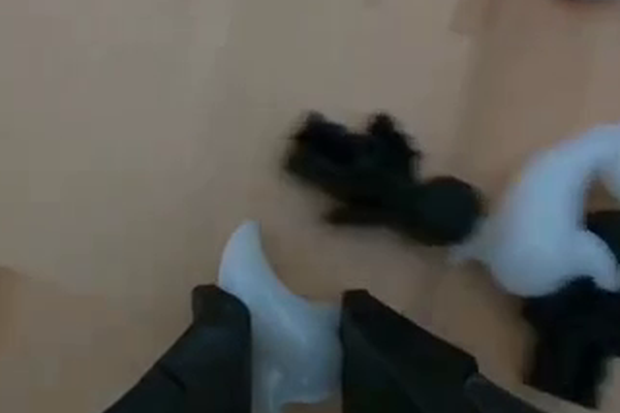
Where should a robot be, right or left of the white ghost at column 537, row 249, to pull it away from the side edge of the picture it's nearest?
Left

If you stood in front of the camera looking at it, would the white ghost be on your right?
No

